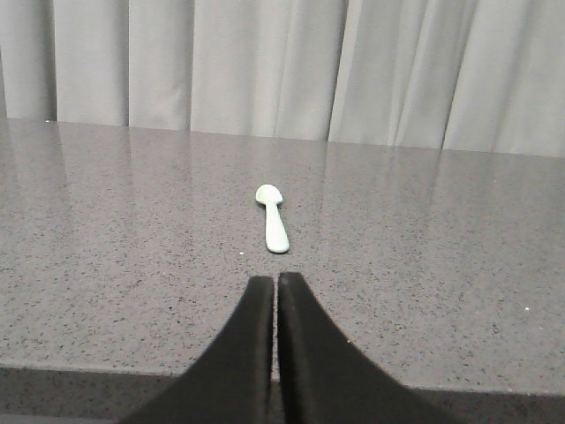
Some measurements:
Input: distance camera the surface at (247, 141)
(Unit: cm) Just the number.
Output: 81.3
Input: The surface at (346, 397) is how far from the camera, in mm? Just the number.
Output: 66
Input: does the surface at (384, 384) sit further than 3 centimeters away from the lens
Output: yes
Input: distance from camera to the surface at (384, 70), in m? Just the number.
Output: 0.832
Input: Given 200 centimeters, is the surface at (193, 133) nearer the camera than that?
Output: yes
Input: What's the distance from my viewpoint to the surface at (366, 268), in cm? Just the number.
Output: 39.9
